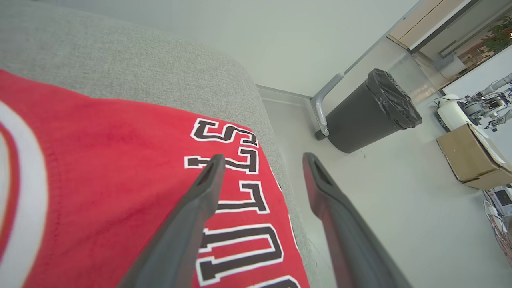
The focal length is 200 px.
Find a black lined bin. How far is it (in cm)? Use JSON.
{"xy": [372, 112], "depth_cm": 77.0}
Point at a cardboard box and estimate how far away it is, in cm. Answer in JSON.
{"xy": [471, 159], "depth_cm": 147.7}
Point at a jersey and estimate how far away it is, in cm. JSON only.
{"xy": [120, 180], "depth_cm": 10.1}
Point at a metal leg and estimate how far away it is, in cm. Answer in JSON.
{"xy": [319, 113], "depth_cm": 93.4}
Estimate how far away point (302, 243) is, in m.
0.200
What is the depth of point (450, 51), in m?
3.214
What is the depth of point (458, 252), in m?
1.068
